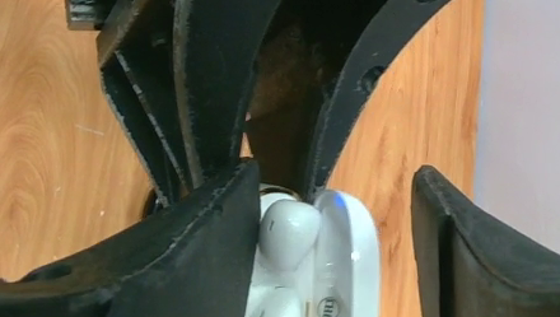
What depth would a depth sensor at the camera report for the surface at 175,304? roughly 3.5 in
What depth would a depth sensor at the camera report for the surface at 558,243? roughly 24.0 in
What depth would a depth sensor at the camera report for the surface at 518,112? roughly 27.2 in
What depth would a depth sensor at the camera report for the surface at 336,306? roughly 6.1 in
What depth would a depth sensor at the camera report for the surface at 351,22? roughly 5.4 in
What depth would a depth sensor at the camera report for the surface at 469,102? roughly 29.1 in
